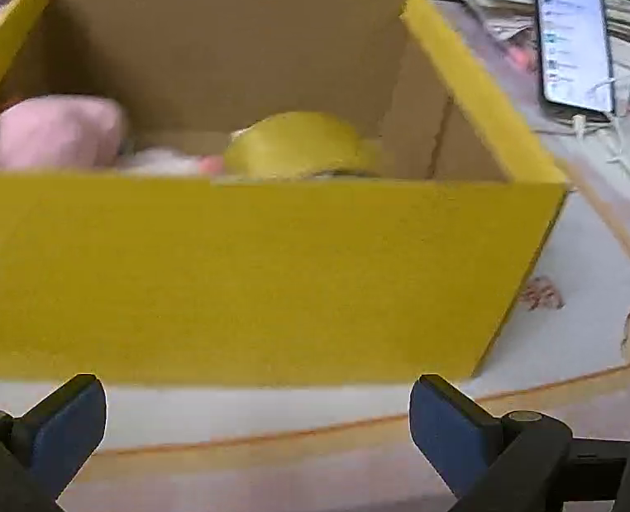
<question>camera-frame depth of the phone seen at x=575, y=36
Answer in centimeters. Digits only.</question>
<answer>50.6</answer>
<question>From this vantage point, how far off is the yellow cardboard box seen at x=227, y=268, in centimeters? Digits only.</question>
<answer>21.4</answer>
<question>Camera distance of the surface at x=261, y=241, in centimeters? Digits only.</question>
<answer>20.8</answer>
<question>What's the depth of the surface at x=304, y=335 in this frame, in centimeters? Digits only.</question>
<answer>24.9</answer>
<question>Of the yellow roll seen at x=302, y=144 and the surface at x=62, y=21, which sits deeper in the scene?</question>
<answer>surface at x=62, y=21</answer>
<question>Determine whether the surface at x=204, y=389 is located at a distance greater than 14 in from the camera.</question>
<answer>Nope</answer>
